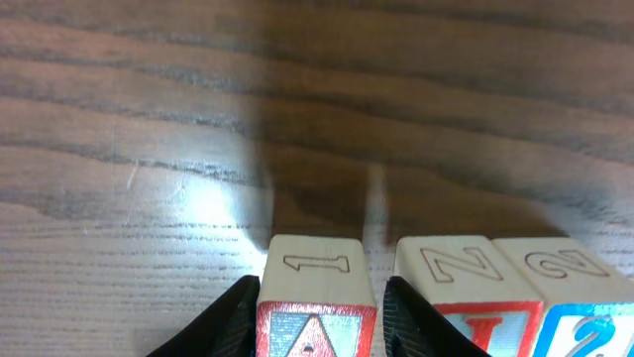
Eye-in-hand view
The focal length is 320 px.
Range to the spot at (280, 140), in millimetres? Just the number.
93
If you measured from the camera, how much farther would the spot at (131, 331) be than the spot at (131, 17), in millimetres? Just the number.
38
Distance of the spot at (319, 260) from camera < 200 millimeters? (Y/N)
Y
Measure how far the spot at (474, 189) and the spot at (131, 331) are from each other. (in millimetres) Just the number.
131
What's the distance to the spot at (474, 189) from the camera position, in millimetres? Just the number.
100
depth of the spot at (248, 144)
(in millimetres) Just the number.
93
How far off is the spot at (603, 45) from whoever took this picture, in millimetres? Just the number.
86
